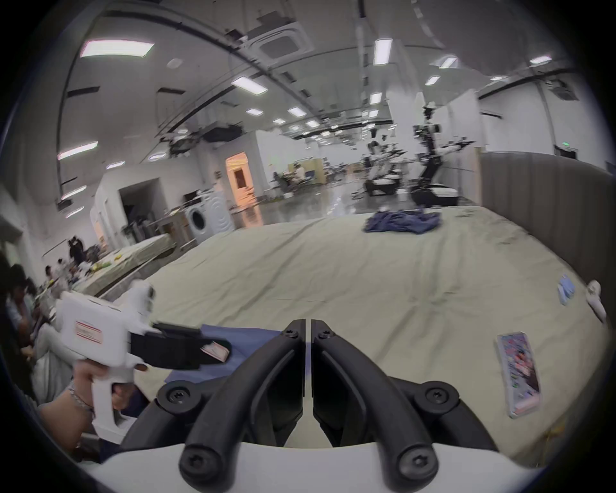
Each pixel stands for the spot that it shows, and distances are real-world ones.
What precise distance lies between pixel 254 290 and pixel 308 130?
8.16 metres

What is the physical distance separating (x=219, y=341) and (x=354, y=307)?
0.900ft

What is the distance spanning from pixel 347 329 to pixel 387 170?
14.785 ft

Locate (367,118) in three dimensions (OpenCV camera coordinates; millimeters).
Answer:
(2504, -5400, 6165)

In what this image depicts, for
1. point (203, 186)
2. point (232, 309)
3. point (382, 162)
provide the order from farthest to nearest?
point (203, 186), point (382, 162), point (232, 309)

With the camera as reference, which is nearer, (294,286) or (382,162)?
(294,286)

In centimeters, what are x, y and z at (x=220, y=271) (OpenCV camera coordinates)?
(-34.8, 9.8, 67.0)

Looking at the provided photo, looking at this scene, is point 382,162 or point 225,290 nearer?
point 225,290

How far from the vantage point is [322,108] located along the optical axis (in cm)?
635.2

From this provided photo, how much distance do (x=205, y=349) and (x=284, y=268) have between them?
1.409 ft

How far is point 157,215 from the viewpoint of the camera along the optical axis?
5.63 metres

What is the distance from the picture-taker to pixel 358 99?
5.75 metres

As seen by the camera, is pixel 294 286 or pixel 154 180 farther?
pixel 154 180

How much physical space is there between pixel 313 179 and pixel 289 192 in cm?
109.1

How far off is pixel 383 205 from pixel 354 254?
2.78 metres

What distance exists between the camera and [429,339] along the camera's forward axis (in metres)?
0.24

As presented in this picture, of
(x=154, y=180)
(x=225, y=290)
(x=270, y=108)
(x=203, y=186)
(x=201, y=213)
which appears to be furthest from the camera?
(x=203, y=186)

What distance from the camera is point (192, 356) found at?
16.3cm

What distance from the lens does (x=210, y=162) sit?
655.7cm

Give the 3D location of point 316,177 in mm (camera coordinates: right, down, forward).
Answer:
(345, -2680, 6696)

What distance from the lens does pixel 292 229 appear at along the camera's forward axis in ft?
3.32

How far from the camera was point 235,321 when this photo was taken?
1.280 ft

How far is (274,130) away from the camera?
680.9 centimetres
